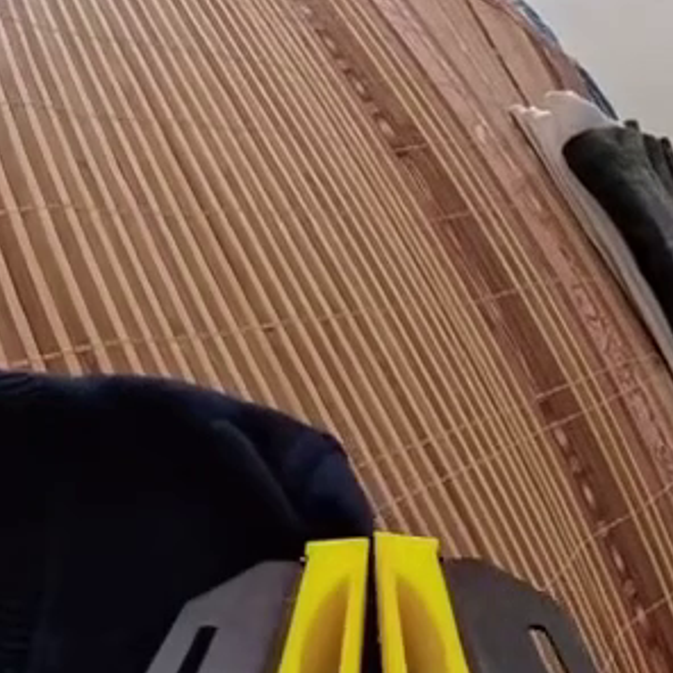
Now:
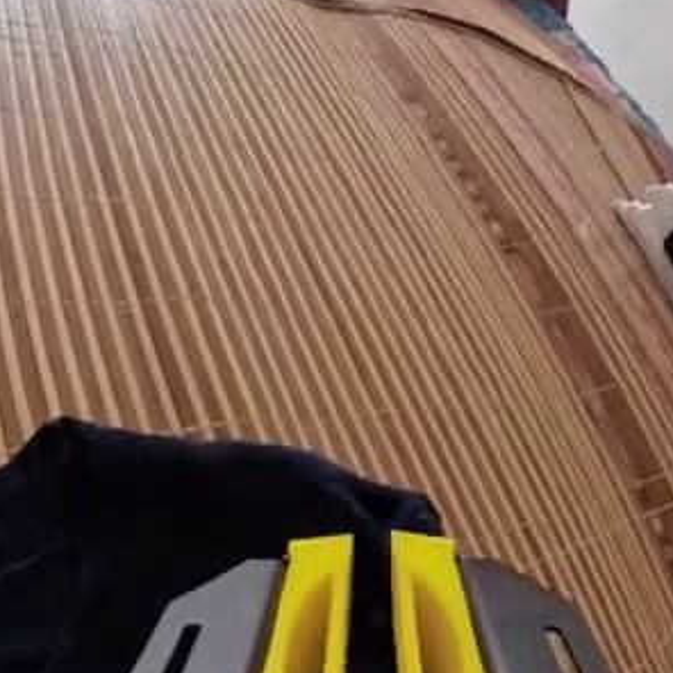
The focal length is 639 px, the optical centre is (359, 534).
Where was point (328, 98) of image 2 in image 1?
out of view
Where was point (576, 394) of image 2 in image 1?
[473, 302]
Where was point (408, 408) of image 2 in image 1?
[294, 320]
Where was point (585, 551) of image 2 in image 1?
[489, 466]
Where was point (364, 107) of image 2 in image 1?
[246, 4]
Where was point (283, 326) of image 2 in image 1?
[153, 235]
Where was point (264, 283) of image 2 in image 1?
[132, 188]
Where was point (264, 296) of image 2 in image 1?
[132, 203]
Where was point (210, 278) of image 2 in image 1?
[70, 185]
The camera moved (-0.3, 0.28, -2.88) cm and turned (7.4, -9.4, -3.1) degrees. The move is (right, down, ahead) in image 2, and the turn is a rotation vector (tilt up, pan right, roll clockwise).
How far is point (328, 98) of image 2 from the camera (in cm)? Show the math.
Same point in image 1: out of view, so can't triangulate
Estimated depth ≈ 51.8 cm
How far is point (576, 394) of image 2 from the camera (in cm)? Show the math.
Same point in image 1: (473, 302)
Lens distortion: too large to triangulate
Estimated depth ≈ 52.4 cm
